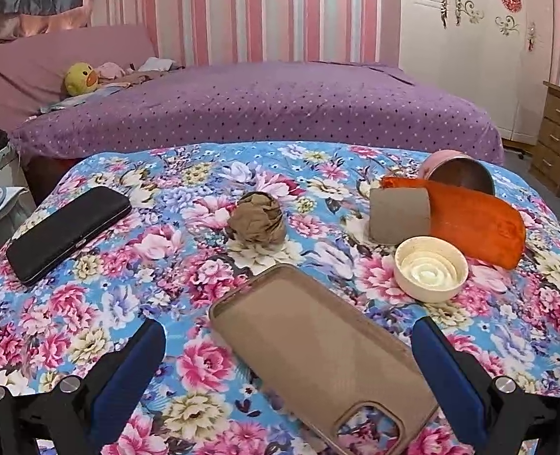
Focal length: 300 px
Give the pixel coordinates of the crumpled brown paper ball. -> 256,219
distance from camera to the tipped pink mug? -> Around 24.6 cm.
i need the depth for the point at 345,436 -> Around 12.7 cm.
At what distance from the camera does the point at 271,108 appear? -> Around 89.9 cm.
